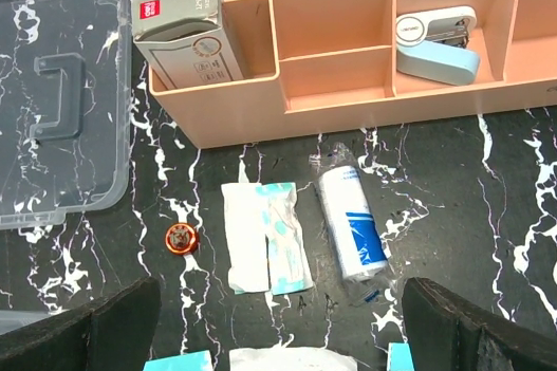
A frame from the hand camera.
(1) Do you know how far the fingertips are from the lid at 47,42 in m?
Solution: Something like 0.380 meters.
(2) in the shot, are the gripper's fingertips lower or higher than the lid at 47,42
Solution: The gripper's fingertips are lower in the shot.
